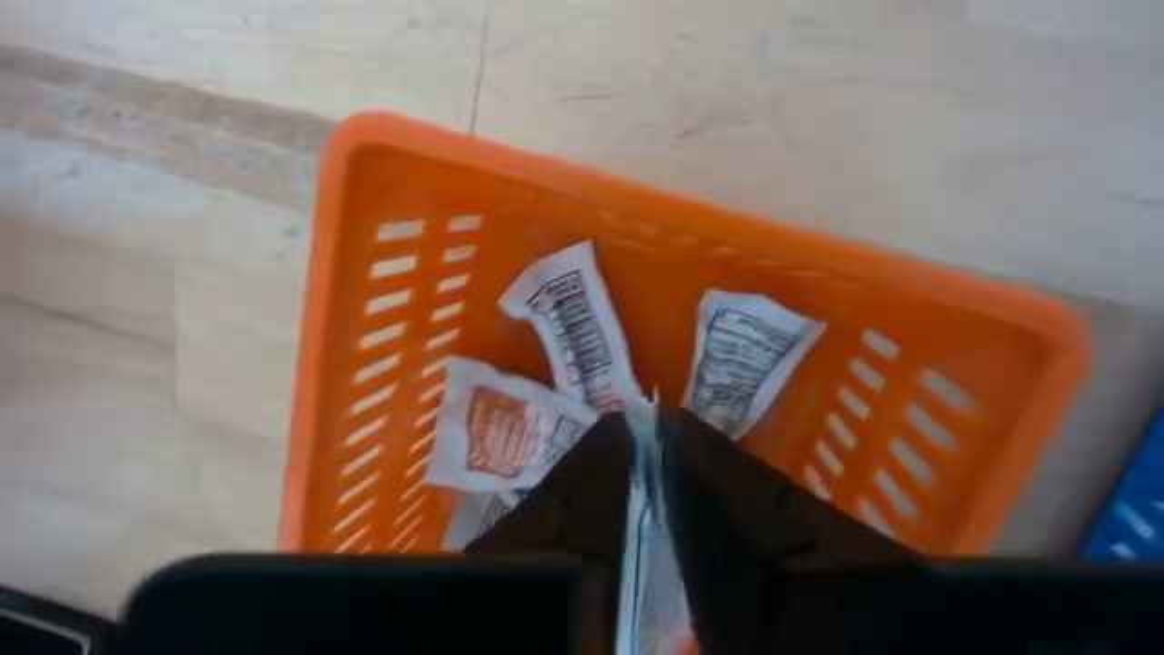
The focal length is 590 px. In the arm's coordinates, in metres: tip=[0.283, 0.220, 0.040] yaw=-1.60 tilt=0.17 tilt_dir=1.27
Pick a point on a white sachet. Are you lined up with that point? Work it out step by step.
White sachet: pixel (753, 337)
Spot straight below the gripper: (654, 355)
Gap right in the image ≈ 0.023 m
Gap up in the image ≈ 0.008 m
Image right, in the arm's axes = (cos(yaw), sin(yaw)) = (cos(-1.60), sin(-1.60)) = (-0.029, -1.000)
Image up, in the arm's axes = (-sin(yaw), cos(yaw)) = (1.000, -0.029)
Move = gap right × image right + gap up × image up = 0.023 × (-0.029, -1.000) + 0.008 × (1.000, -0.029) = (0.007, -0.023) m
Target = tip + move = (0.283, 0.220) + (0.007, -0.023) = (0.290, 0.197) m
Distance to move = √(0.007² + (-0.023)²) = 0.024 m
Lined up (within 0.02 m)? 0.024 ≥ 0.02, so no
